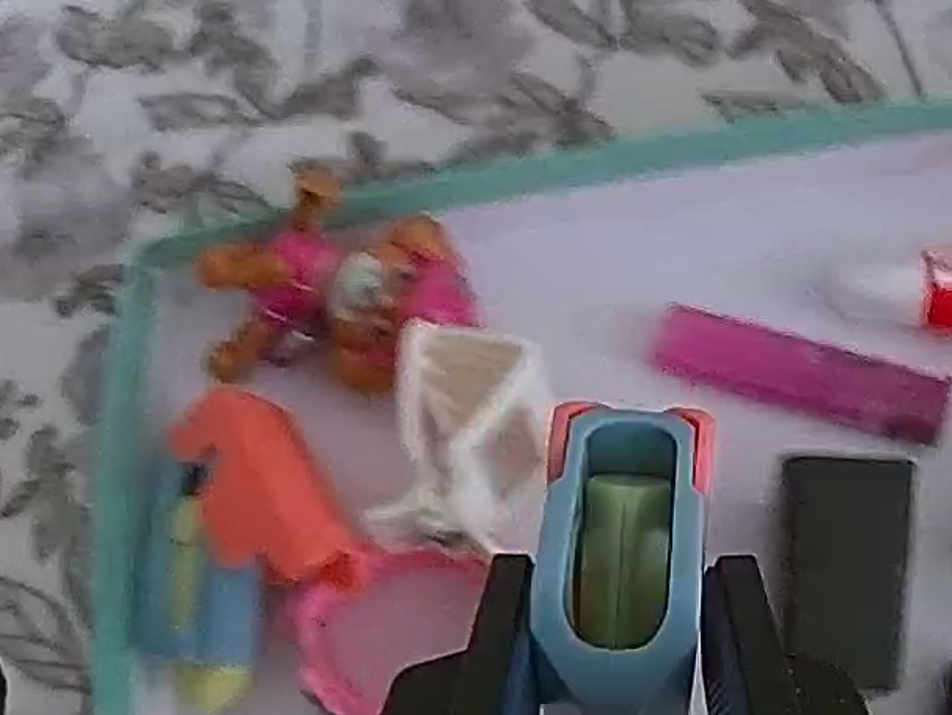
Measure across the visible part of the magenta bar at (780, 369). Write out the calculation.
Physical span: about 7.9 cm
Opposite edges: (658, 335), (944, 415)
Apparent span = sqrt((944 - 658)^2 + (415 - 335)^2) = 297 px
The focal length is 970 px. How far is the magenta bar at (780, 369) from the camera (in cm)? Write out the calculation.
Depth = focal length * physical span / apparent span = 970 * 7.9 / 297 = 25.8 cm
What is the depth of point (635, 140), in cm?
26.8
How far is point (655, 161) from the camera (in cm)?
27.4
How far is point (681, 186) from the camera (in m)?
0.283
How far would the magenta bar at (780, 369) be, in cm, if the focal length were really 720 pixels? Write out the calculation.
Depth = focal length * physical span / apparent span = 720 * 7.9 / 297 = 19.2 cm
